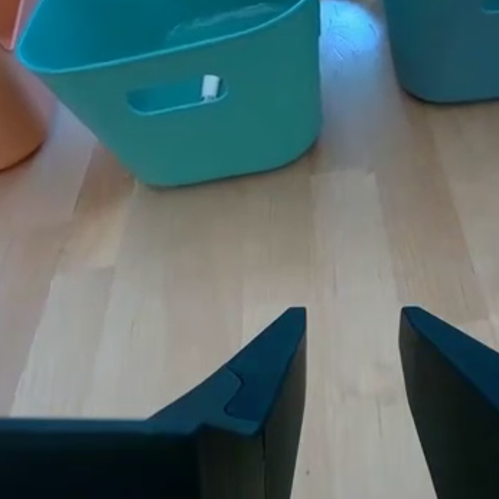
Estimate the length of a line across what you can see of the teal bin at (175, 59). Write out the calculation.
Actual size: about 16.4 cm
Edges: (45, 82), (319, 82)
Apparent size = 319 - 45 = 274 px
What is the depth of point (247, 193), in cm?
34.7
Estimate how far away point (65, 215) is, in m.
0.368
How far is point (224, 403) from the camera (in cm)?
6.2
